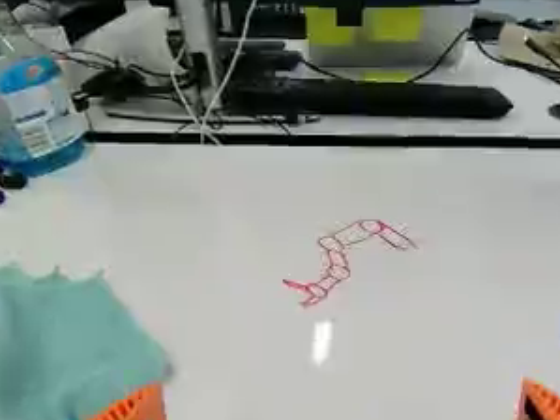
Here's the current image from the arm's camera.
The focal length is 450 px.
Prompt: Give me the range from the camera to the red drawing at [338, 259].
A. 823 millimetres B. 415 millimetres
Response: B.

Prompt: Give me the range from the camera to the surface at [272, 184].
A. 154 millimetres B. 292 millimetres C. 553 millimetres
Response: C.

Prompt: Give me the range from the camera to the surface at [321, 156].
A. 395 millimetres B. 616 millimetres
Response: B.

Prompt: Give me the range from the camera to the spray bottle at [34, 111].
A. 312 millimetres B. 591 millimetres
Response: B.

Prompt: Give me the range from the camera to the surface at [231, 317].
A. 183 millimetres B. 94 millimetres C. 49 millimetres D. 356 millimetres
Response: D.

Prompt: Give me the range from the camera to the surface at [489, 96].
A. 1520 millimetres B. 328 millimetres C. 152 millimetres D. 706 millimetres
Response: D.

